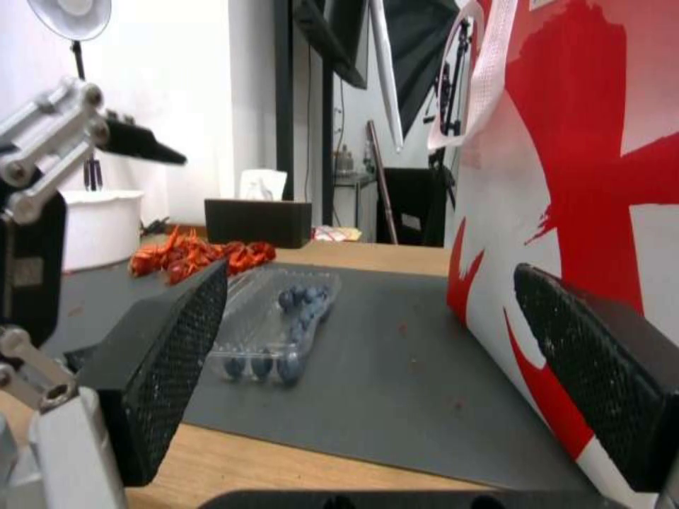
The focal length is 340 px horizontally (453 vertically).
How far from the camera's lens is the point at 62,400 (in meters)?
0.064

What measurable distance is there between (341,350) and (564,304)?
0.931 ft

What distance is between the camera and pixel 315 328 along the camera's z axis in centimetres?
39.3

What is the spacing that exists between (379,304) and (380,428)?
0.229 m

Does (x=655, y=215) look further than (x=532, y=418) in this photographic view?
No

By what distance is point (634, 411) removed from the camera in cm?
7.0

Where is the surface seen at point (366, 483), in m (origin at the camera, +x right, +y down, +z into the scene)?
(0.016, 0.105, 0.211)

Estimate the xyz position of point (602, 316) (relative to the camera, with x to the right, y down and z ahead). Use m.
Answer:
(0.064, 0.011, 0.083)

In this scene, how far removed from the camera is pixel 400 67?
1.264 meters

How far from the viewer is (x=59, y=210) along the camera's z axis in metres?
0.175

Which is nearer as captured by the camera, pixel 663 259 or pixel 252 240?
pixel 663 259

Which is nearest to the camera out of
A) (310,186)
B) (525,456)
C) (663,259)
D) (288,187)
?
(663,259)

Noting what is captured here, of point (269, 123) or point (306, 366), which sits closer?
point (306, 366)

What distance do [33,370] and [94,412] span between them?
161 millimetres

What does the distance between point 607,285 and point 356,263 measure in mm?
490

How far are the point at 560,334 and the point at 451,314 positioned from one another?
367 mm

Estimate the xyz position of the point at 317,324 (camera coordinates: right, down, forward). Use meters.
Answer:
(-0.027, 0.062, 0.412)

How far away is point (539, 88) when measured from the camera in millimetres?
229

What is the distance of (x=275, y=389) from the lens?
11.68 inches

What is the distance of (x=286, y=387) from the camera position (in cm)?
30.1

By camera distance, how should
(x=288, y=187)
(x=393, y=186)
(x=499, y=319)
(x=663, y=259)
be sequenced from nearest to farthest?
(x=663, y=259) → (x=499, y=319) → (x=288, y=187) → (x=393, y=186)

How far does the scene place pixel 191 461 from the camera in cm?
22.6

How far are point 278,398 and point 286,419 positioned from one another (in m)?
0.026
